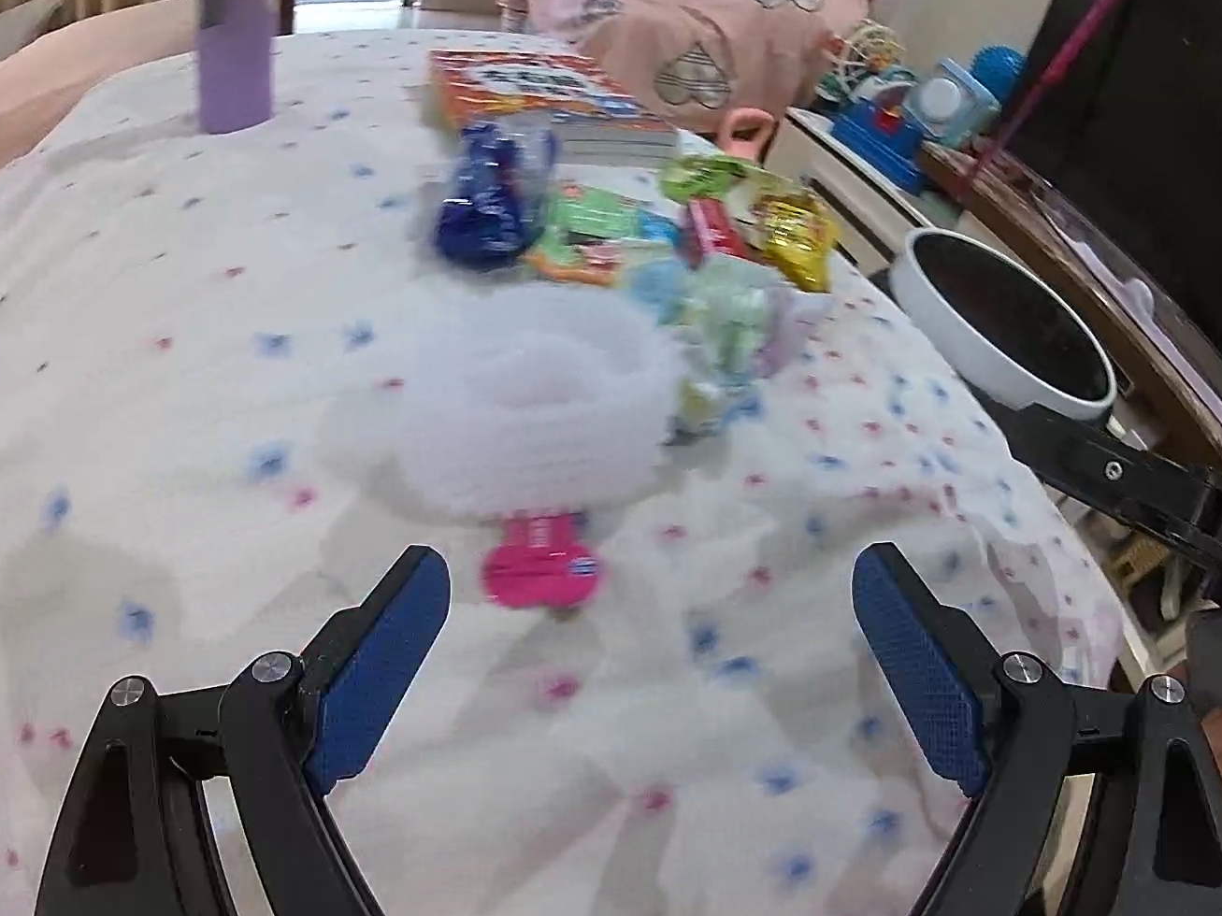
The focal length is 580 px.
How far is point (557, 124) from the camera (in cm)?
35.1
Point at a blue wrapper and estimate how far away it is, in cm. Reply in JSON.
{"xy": [487, 202], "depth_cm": 25.2}
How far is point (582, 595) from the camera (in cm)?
16.7
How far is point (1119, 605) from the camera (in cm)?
22.5
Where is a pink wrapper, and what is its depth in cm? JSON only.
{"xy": [543, 571], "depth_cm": 16.9}
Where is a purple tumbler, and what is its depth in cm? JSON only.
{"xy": [239, 6], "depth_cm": 24.3}
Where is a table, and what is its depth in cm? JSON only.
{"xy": [160, 361], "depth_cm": 17.5}
